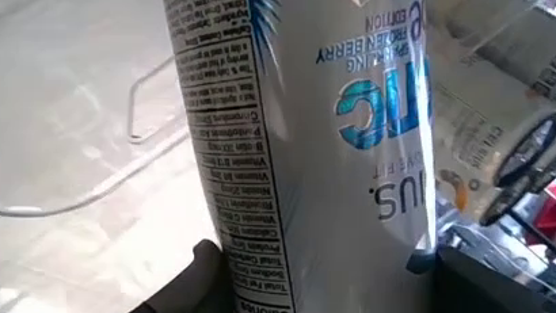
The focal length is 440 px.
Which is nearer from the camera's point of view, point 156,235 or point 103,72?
point 103,72

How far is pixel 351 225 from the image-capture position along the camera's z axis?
0.080m

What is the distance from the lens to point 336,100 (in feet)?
0.251

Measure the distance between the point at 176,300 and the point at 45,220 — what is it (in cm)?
26.5

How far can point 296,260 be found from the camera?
8.2cm

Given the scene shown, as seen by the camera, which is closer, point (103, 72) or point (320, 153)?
point (320, 153)

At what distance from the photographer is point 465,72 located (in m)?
0.247

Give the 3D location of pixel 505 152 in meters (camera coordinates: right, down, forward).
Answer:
(0.123, -0.002, 0.234)

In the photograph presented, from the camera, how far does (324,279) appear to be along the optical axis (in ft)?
0.268

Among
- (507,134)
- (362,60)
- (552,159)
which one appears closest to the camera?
(362,60)

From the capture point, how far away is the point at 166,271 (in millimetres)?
420

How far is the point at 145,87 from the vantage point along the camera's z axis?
0.909 feet

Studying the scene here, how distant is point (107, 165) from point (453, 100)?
0.733ft

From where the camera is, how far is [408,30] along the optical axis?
0.262 feet

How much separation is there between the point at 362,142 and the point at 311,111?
1.1 cm

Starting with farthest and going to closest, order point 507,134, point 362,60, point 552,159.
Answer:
point 552,159 → point 507,134 → point 362,60

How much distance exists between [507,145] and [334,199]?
0.189m

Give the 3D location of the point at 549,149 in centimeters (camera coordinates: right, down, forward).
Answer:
(18.0, -0.4, 28.3)

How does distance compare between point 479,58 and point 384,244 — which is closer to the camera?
point 384,244

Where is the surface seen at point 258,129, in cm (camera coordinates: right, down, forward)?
(-0.3, -0.5, 8.0)

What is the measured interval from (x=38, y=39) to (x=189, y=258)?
10.10 inches

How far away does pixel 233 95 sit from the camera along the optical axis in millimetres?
81

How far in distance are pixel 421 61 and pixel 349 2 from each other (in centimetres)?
2.0
